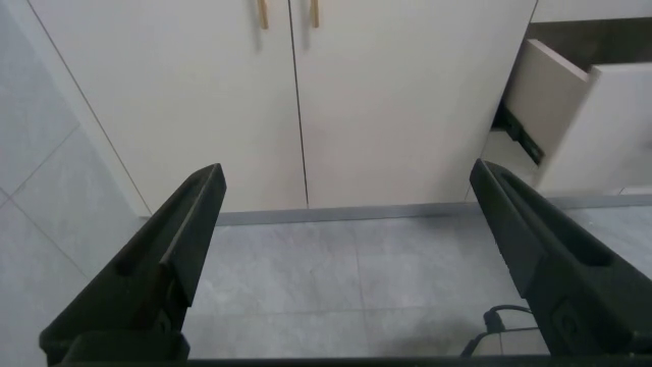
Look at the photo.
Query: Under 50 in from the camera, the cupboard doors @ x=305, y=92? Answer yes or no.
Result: yes
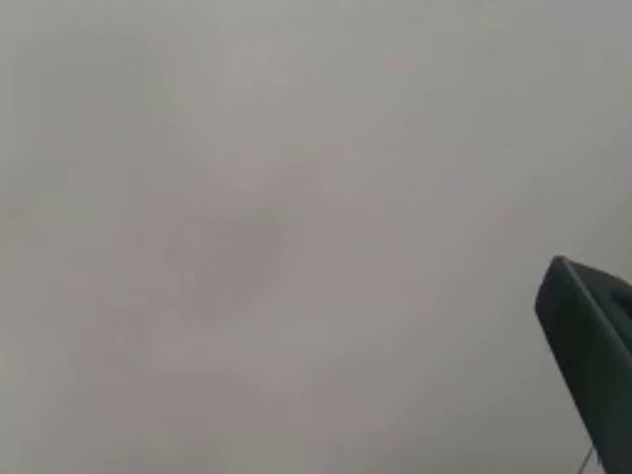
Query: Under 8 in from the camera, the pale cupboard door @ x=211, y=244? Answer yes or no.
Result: no
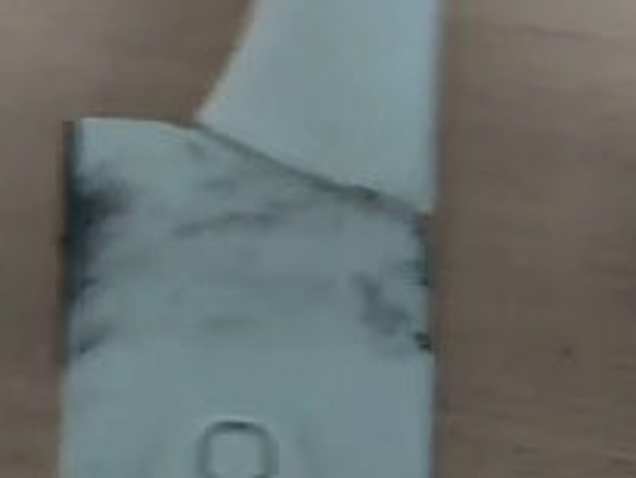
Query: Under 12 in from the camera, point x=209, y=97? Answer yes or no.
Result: yes
